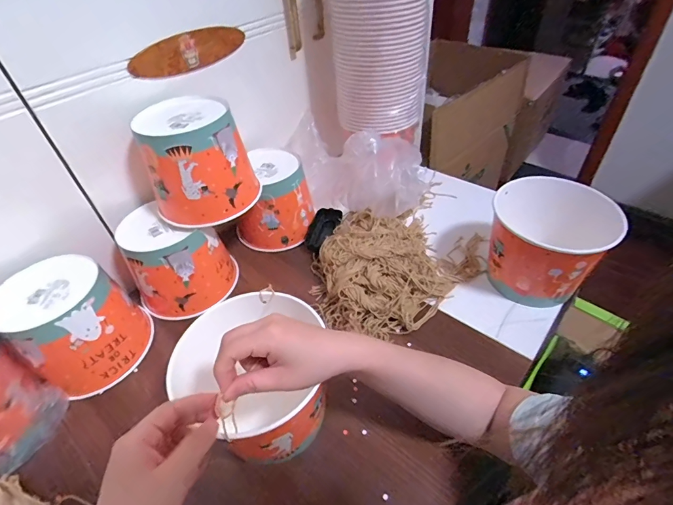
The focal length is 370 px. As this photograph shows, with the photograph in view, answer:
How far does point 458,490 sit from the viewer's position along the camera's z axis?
401 millimetres

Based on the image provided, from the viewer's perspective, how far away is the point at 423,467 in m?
0.42

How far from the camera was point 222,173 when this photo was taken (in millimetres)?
519

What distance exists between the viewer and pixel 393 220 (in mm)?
689

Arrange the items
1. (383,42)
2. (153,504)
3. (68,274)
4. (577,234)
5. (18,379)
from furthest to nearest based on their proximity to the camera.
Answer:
(383,42) → (577,234) → (68,274) → (18,379) → (153,504)

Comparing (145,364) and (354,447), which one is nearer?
(354,447)

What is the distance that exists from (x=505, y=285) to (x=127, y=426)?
1.889 feet

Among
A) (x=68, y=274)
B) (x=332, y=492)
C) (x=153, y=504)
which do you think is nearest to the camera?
(x=153, y=504)

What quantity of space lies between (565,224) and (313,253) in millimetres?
412

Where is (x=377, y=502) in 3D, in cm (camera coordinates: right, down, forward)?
(4.4, 26.9, 39.7)

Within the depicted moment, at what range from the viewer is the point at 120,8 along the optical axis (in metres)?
0.72

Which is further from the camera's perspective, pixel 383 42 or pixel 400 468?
pixel 383 42

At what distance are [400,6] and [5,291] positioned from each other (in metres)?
0.73

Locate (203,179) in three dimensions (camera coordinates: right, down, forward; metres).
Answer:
(-0.181, -0.100, 0.504)

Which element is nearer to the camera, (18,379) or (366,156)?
(18,379)

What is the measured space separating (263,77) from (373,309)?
1.659 feet

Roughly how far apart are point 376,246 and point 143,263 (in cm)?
34.6

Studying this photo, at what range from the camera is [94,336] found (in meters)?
0.48

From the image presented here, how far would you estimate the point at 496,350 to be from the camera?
1.724 feet

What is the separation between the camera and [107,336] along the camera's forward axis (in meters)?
0.49

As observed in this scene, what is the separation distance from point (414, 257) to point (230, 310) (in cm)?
32.5

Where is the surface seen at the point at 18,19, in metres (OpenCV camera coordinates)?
(-0.583, -0.427, 0.677)

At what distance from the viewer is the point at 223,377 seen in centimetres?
29.7
